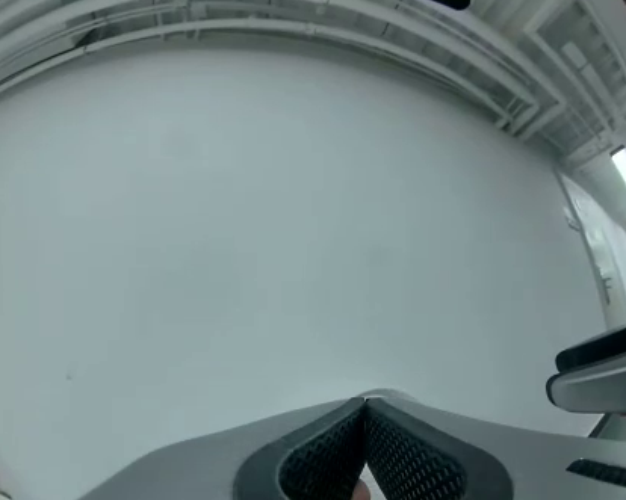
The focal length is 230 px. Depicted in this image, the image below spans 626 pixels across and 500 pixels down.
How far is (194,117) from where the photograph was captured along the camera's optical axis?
0.730m

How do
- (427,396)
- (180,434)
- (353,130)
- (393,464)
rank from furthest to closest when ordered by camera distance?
(353,130) > (427,396) > (180,434) > (393,464)

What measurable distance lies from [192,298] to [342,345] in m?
0.351

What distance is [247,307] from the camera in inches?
19.42

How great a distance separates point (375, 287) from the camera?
556 mm

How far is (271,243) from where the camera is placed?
56.7 centimetres

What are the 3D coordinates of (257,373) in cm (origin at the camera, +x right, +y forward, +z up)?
(-12.3, 43.5, -25.3)

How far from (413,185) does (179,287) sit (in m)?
0.762

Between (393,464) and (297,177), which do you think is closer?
(393,464)

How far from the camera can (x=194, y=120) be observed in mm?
723

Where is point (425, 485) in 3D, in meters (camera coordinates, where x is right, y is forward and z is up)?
(0.035, 0.046, -0.080)

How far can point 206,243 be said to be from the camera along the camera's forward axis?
1.789ft

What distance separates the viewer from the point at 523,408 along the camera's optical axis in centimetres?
43.8

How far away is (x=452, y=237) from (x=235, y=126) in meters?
0.810

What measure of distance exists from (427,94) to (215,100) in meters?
1.105

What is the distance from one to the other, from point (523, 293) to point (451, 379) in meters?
0.523

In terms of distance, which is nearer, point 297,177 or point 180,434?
point 180,434

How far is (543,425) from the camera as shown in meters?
0.411

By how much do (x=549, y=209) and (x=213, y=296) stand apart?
176.0 centimetres

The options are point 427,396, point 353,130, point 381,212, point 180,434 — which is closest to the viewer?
point 180,434

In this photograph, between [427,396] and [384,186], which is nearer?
[427,396]

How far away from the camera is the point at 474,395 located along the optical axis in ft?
1.482

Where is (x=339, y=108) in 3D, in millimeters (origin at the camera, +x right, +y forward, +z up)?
(88, 867, 574)
